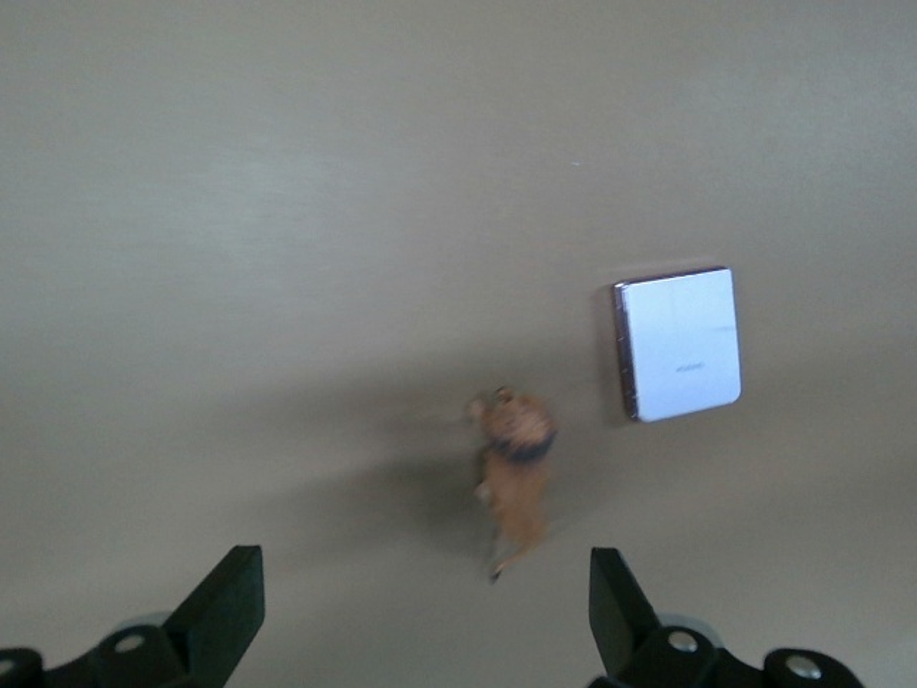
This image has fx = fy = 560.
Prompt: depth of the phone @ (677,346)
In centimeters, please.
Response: 33.2 cm

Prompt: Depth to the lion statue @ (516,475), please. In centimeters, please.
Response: 29.3 cm

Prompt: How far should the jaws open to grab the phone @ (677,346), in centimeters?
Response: 7.6 cm

